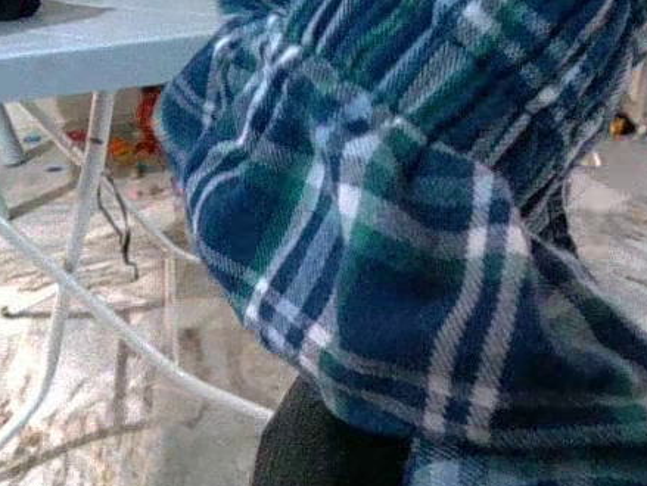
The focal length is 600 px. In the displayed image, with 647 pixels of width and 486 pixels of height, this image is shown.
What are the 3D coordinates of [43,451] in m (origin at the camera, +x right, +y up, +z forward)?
(-0.496, -0.370, 1.055)

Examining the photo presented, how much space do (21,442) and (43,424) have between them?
4.6cm

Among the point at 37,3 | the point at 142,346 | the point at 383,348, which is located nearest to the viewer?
the point at 383,348

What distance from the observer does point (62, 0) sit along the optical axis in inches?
30.19

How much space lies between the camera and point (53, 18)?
27.33 inches

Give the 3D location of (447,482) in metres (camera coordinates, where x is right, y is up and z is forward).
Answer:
(0.012, -0.024, 0.057)

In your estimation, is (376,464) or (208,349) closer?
(376,464)

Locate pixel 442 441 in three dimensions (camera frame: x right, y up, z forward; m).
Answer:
(0.012, -0.020, 0.058)

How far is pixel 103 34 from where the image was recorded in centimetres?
63.2

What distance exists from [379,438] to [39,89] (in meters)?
0.631

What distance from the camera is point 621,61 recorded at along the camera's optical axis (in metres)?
0.069

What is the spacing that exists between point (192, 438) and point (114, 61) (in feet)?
2.274

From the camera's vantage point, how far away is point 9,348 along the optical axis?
4.169 ft

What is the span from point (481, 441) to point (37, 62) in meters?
0.636

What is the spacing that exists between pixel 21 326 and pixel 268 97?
4.669 feet

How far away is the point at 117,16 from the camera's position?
2.255 ft

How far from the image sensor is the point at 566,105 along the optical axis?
0.067 meters

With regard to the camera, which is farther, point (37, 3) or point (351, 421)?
point (37, 3)

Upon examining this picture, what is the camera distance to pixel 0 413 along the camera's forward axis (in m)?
1.131

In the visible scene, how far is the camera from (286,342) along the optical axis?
0.072 meters

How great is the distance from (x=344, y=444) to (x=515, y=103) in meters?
0.041

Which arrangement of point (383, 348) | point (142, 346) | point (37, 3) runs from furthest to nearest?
point (142, 346), point (37, 3), point (383, 348)
